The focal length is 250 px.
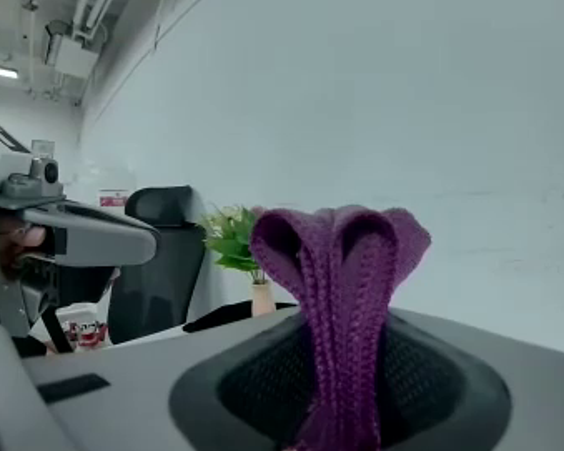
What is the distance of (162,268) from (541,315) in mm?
1094

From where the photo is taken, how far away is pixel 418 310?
0.457 meters

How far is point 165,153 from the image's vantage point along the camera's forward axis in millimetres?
1173

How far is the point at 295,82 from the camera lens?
2.036 feet

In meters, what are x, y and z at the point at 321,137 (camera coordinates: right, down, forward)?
(0.091, -0.212, 0.579)

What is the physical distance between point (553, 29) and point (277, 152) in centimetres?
70.8

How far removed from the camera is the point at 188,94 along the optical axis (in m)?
1.009

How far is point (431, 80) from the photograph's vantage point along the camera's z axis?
38.4 centimetres

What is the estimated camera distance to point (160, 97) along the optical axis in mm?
1227

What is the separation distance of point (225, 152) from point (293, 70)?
1.168ft

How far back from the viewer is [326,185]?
582 millimetres

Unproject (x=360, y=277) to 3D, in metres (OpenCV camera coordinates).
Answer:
(0.027, 0.019, 0.088)

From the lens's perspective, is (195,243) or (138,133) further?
(138,133)

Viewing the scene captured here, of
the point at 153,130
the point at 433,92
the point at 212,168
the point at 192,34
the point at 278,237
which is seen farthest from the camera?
the point at 153,130

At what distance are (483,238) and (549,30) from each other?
43.1 centimetres

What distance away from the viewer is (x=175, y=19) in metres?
1.149

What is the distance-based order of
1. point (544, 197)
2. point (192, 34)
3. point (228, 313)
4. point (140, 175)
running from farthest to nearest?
point (140, 175)
point (192, 34)
point (228, 313)
point (544, 197)

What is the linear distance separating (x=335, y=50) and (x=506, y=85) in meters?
0.416

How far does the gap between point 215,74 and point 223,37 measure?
159mm

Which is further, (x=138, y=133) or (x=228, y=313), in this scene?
(x=138, y=133)

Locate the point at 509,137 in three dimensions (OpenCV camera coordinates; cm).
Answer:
(38.7, -14.3, 30.0)

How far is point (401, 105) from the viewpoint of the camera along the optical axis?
1.427 ft

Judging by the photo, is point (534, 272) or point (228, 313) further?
point (228, 313)
